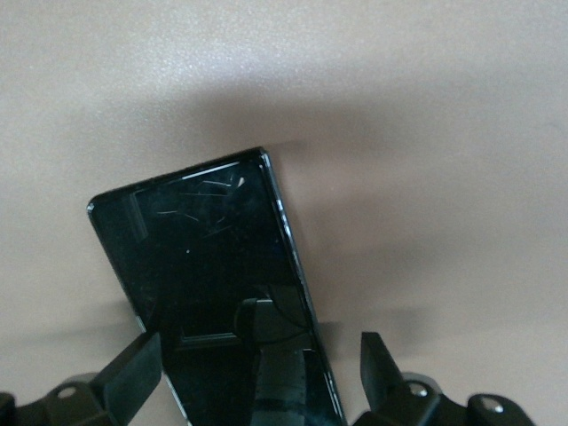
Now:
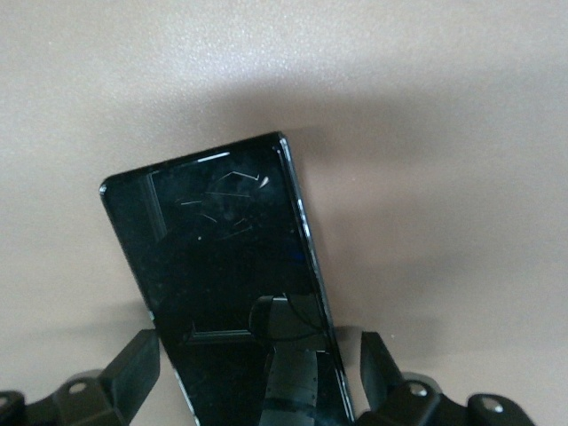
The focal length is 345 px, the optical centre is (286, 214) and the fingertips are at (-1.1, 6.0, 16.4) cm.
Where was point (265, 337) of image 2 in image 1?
[251, 340]
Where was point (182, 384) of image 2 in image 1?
[174, 391]
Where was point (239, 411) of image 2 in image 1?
[231, 411]
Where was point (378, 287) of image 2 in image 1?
[358, 280]
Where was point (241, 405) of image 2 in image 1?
[233, 407]
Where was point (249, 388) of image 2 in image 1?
[239, 389]
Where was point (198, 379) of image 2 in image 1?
[190, 384]
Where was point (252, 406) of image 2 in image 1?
[243, 408]
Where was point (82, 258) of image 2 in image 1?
[66, 265]
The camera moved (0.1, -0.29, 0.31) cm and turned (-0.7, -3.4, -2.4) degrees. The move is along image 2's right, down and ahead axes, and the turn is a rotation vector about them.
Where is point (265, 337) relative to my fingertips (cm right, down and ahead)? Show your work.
Same point in image 1: (251, 340)
Lens distortion: small
Corrected for the turn = (251, 340) rotated by (0.7, 3.4, 2.4) degrees = (267, 334)
Disparity in y = 334 − 337 = -3 px, too small to triangulate
Depth by eye ≈ 13.7 cm
Right of the camera = (x − centre x) × depth / focal length = (265 − 286) × 13.7 / 345 = -0.8 cm
Down from the camera = (y − centre y) × depth / focal length = (337 − 214) × 13.7 / 345 = 4.9 cm
Offset = (right, down, depth) − fingertips = (-0.8, 4.9, 13.7) − (-1.1, 6.0, 16.4) = (0.3, -1.1, -2.7) cm
Between the fingers? maybe
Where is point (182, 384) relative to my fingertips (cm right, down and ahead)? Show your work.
Same point in image 1: (174, 391)
Lens distortion: small
Corrected for the turn = (174, 391) rotated by (0.7, 3.4, 2.4) degrees = (190, 378)
Disparity in x = 190 − 182 = 8 px, too small to triangulate
Depth by eye ≈ 14.8 cm
Right of the camera = (x − centre x) × depth / focal length = (182 − 286) × 14.8 / 345 = -4.5 cm
Down from the camera = (y − centre y) × depth / focal length = (384 − 214) × 14.8 / 345 = 7.3 cm
Offset = (right, down, depth) − fingertips = (-4.5, 7.3, 14.8) − (-1.1, 6.0, 16.4) = (-3.4, 1.3, -1.6) cm
Between the fingers? maybe
